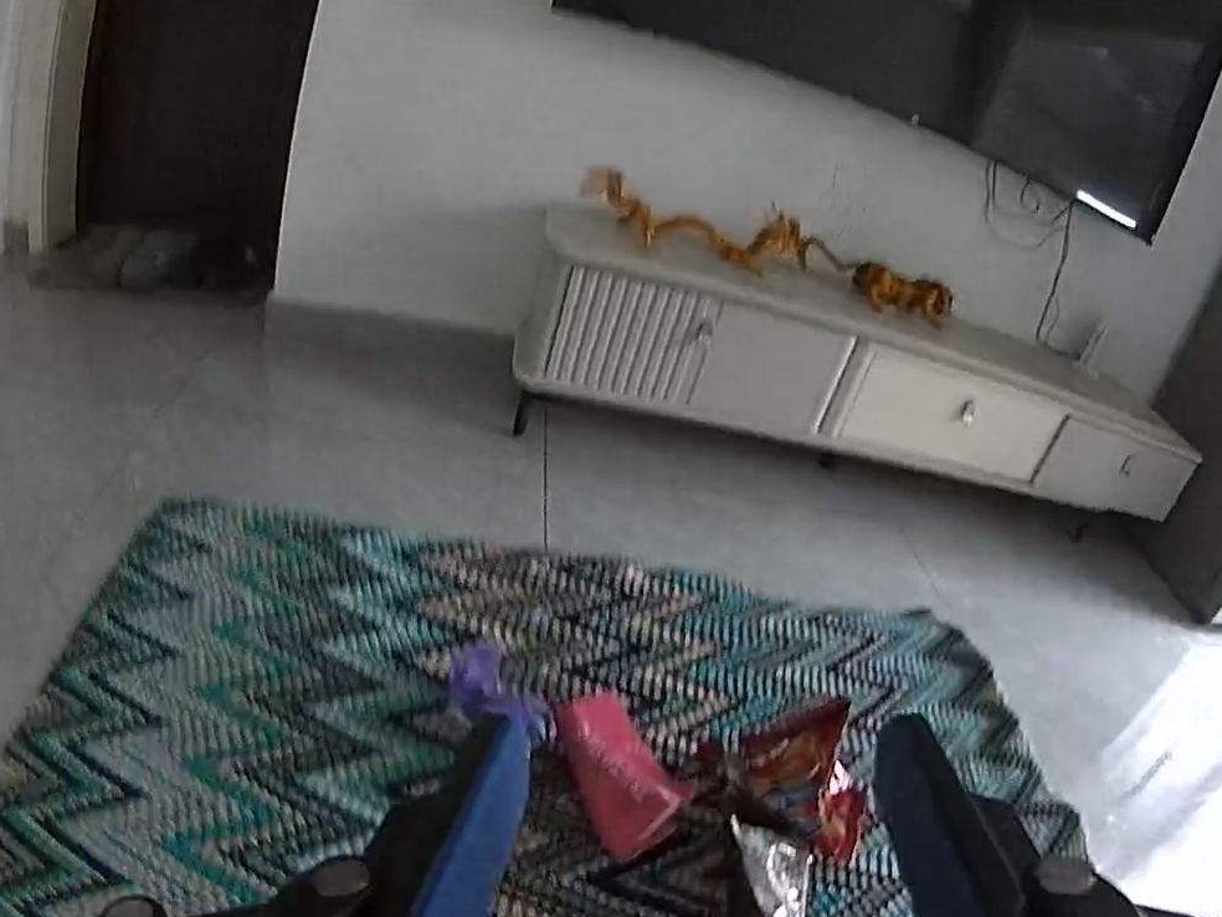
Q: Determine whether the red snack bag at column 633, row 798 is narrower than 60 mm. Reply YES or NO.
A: YES
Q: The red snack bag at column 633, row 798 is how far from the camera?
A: It's roughly 324 mm from the lens.
